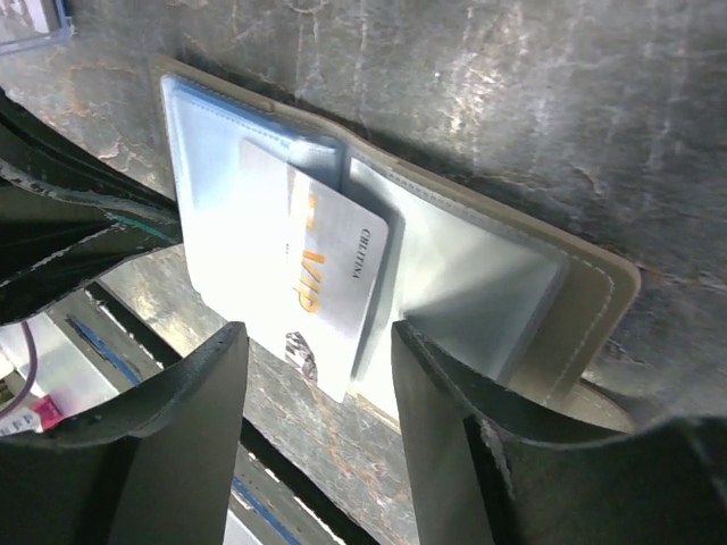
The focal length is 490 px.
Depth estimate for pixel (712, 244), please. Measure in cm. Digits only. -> 9.5
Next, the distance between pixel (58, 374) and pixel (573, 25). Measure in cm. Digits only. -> 66.0
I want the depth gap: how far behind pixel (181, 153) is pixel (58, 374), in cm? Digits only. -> 41.3
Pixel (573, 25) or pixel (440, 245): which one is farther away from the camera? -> pixel (440, 245)
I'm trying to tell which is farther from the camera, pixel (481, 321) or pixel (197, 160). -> pixel (197, 160)
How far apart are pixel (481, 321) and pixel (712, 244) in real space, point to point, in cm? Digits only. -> 5.2
